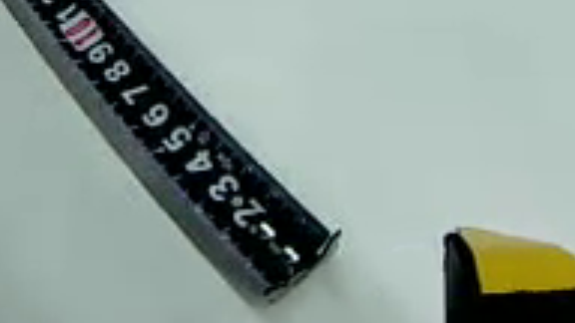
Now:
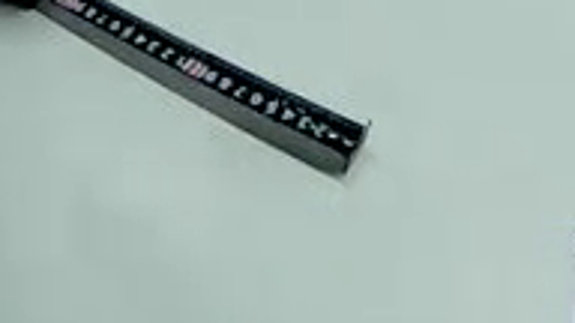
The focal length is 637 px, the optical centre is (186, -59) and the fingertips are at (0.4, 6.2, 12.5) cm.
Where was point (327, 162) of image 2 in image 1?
[247, 282]
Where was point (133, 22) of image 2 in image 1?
out of view
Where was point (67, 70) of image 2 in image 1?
out of view
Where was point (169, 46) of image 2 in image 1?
out of view
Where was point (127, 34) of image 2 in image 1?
out of view
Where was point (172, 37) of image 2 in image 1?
out of view
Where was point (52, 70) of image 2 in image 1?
out of view
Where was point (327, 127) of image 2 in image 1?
[263, 211]
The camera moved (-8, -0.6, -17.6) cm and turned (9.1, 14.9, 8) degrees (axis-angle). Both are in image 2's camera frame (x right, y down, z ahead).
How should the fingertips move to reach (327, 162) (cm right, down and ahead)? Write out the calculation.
In image 1: (247, 282)
Lens distortion: large, but it mostly cancels out here
With the camera's turn undone = (247, 282) rotated by (-9.1, -14.9, -8) degrees = (138, 424)
Parallax in y = 424 − 162 = 262 px
Pixels from centre = 424 − (-59) = 483 px
Depth = (focal length × move down − pixels from centre × move ahead) / parallax = (637 × (-0.6) − 483 × (-17.6)) / 262 = (-382.2 − (-8500.8)) / 262 = 8118.6 / 262 = 31.0 cm
Right of the camera ≈ 7.3 cm
Down from the camera ≈ 11.5 cm
Offset = (right, down, depth) − fingertips = (7.3, 11.5, 31.0) − (0.4, 6.2, 12.5) = (6.9, 5.3, 18.5) cm
Would the fingertips close on that exact spot? no
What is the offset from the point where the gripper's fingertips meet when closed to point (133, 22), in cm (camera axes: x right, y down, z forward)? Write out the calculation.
In image 1: out of view, so can't triangulate
Depth ≈ 38.2 cm
Right of the camera = (x − centre x) × depth / focal length = (133 − 186) × 38.2 / 637 = -3.2 cm
Down from the camera = (y − centre y) × depth / focal length = (22 − (-59)) × 38.2 / 637 = 4.9 cm
Offset = (right, down, depth) − fingertips = (-3.2, 4.9, 38.2) − (0.4, 6.2, 12.5) = (-3.6, -1.3, 25.7) cm
Would the fingertips close on that exact spot? no
